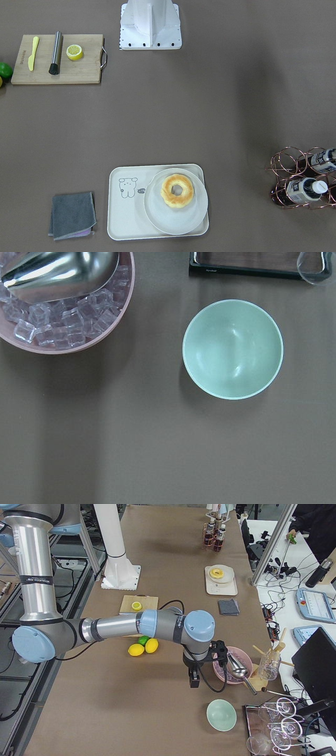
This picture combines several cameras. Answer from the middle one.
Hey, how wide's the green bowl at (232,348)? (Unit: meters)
0.135 m
